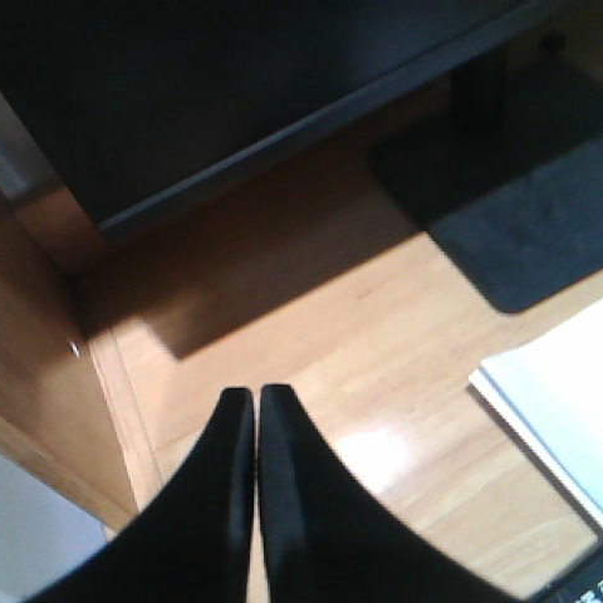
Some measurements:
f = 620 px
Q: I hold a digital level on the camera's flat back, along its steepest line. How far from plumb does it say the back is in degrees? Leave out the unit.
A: 53
